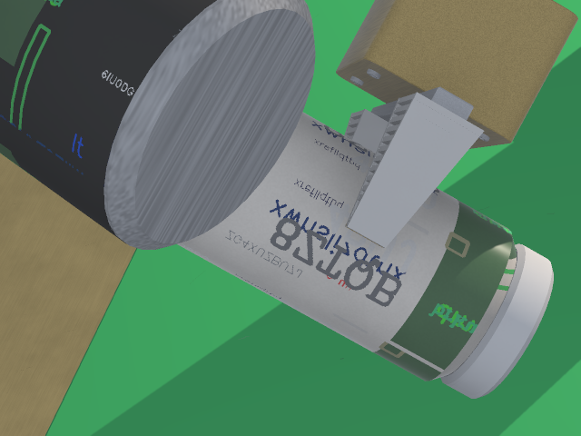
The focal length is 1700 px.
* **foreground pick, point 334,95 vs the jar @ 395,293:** The jar @ 395,293.
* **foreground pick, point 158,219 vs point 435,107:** Point 158,219.
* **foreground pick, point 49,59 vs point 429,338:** Point 49,59.
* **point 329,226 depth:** 0.572 meters.
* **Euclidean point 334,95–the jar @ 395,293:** 0.303 meters.
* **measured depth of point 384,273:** 0.575 meters.
